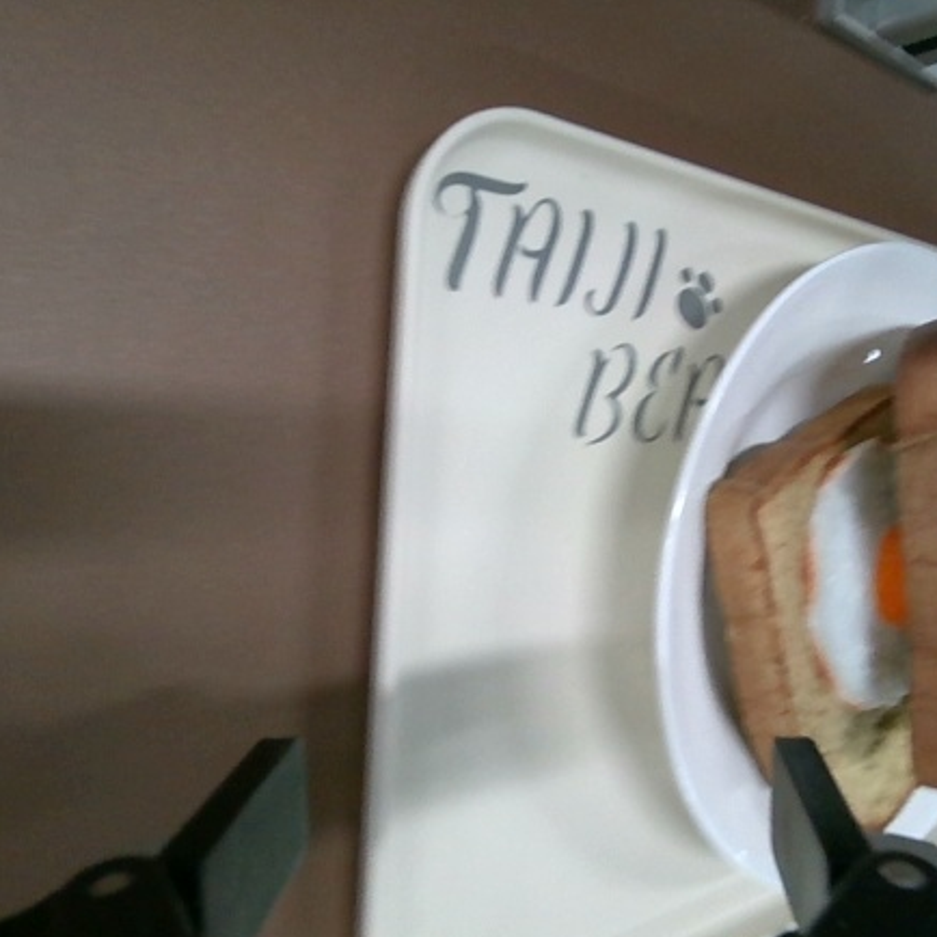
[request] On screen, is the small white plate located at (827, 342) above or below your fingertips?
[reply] Above.
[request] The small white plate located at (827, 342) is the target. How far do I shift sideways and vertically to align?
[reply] 9.0 cm to the right, 8.6 cm up.
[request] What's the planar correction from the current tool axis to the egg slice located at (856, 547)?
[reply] 9.5 cm to the right, 2.0 cm up.
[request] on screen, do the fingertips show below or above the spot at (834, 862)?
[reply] Above.
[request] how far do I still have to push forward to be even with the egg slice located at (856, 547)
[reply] 10.6 cm.
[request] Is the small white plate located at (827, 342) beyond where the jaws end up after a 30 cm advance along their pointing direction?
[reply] No.
